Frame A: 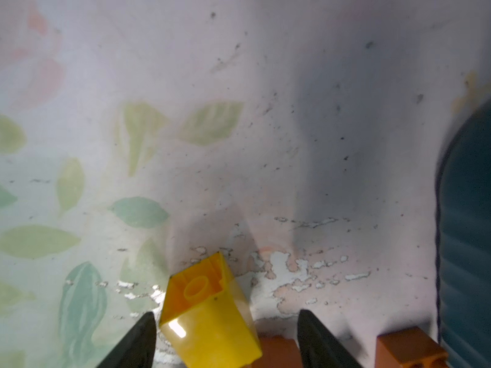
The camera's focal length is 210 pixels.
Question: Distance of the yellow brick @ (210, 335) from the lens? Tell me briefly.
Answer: It's roughly 0.08 metres from the lens.

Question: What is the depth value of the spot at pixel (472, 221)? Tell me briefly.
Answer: I'd estimate 0.10 metres.

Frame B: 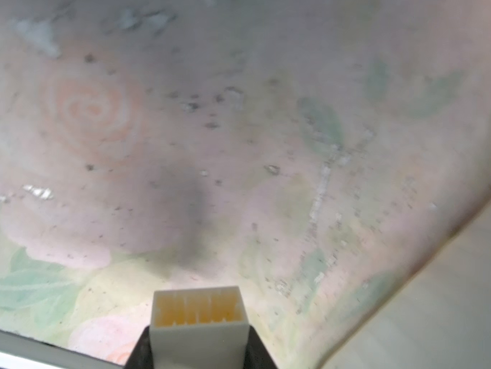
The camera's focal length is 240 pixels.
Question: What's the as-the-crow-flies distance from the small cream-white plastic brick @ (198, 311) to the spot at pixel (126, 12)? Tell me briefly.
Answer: Roughly 0.10 metres.

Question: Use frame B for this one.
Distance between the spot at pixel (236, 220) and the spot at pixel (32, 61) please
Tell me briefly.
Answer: My estimate is 0.10 metres.

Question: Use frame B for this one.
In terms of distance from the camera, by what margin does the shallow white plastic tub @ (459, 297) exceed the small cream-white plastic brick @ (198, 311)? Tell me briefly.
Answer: Looks like 0.09 metres.

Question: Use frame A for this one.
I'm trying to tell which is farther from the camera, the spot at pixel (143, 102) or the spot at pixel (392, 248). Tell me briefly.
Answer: The spot at pixel (392, 248), I'd say.

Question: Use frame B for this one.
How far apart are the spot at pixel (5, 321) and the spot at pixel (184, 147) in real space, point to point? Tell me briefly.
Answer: Looks like 0.12 metres.

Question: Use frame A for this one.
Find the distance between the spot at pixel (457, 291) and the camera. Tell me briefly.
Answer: It's 0.12 metres away.

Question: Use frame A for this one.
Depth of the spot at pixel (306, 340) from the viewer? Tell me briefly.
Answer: Roughly 0.08 metres.

